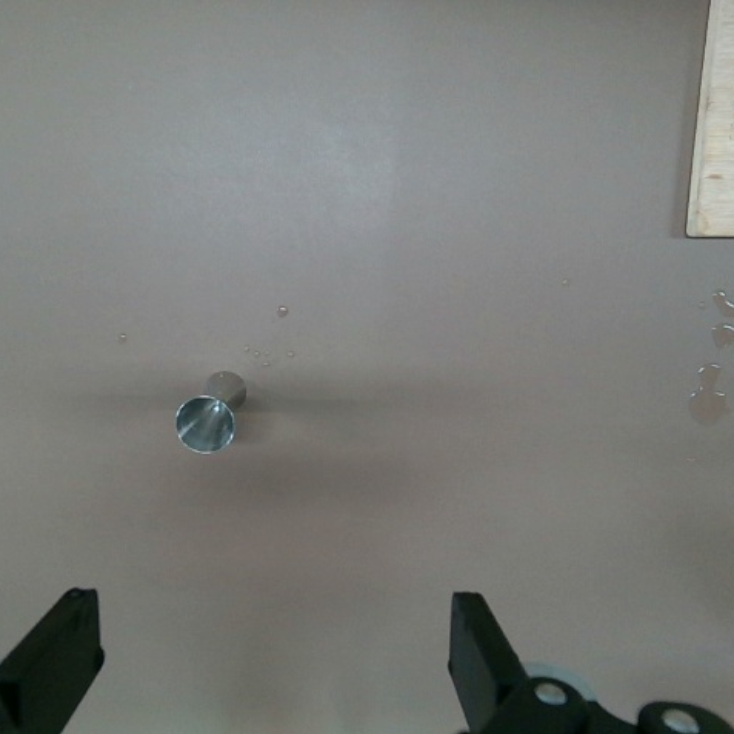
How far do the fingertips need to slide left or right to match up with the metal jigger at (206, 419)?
Left by 8 cm
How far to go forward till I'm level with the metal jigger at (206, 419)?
32 cm
